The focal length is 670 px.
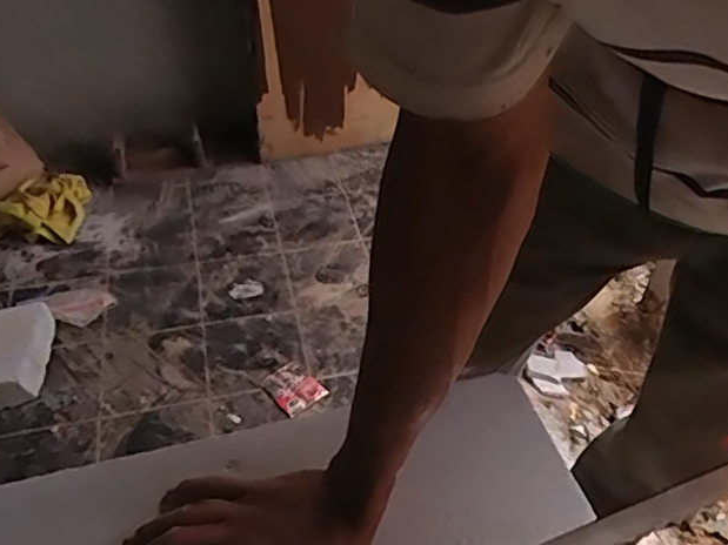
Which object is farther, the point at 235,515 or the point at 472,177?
the point at 235,515

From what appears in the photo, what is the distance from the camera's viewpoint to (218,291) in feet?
4.89

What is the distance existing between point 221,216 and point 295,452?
4.117 feet

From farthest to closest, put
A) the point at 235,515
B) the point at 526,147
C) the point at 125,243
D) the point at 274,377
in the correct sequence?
the point at 125,243
the point at 274,377
the point at 235,515
the point at 526,147

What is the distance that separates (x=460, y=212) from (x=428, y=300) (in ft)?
0.18

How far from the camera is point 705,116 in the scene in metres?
0.44

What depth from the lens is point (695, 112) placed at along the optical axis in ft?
1.44

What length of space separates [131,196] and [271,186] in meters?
0.36

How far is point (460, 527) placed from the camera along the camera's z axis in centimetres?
49.7

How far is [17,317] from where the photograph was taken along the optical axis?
1.36 metres

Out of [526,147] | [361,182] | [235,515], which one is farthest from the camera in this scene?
[361,182]

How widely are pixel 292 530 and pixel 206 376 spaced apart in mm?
913

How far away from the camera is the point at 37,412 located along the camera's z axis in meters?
1.26

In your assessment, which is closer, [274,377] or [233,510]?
[233,510]

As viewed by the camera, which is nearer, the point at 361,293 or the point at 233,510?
the point at 233,510

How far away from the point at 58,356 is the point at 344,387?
1.874 feet

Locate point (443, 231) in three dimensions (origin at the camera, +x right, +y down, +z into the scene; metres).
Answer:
(0.043, -0.022, 0.359)

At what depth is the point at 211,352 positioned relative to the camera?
1.37m

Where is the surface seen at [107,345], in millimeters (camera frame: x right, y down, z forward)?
(-520, 149, 1372)

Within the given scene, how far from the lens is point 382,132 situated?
6.470 ft

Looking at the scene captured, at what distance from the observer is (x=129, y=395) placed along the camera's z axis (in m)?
1.28

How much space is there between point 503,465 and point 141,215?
4.543 ft

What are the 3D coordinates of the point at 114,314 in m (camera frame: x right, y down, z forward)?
(-0.532, 0.089, 1.442)
